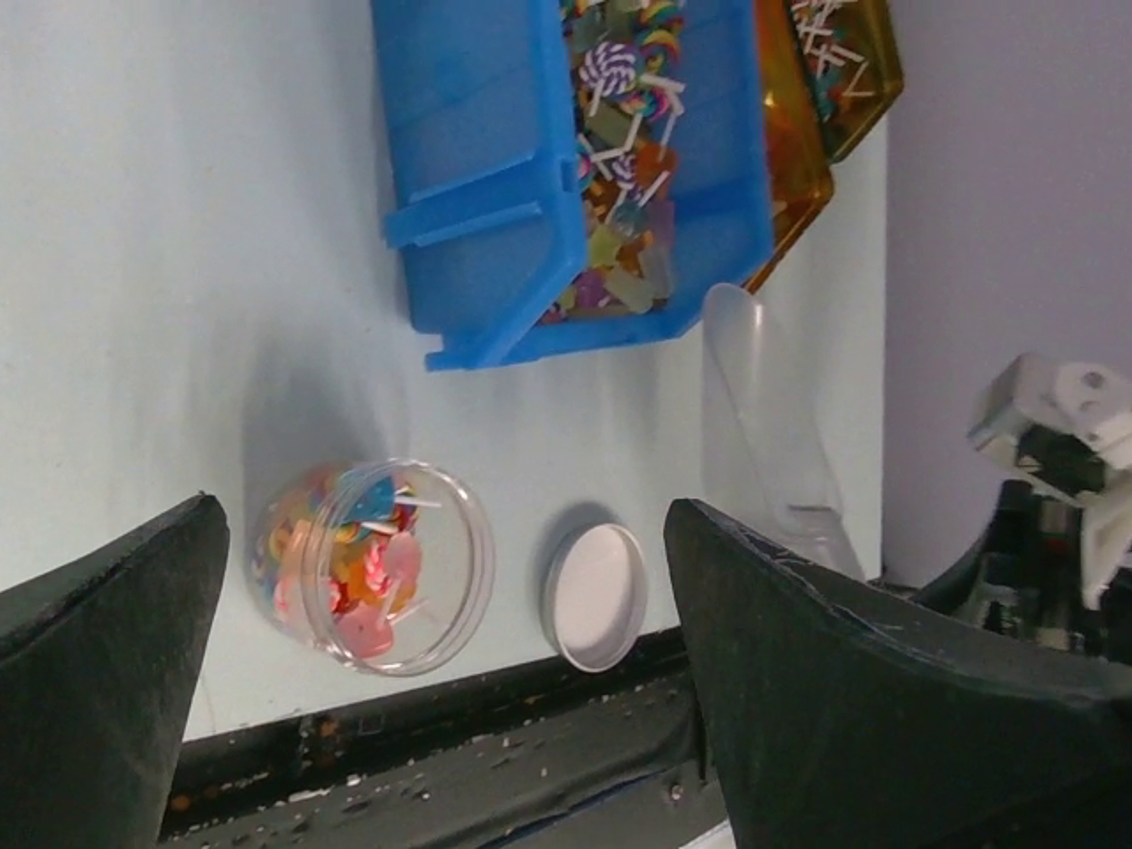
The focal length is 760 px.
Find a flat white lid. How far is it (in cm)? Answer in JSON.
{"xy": [595, 595], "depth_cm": 45.4}
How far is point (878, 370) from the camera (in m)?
0.726
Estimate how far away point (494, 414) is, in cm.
40.2
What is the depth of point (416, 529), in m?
0.340
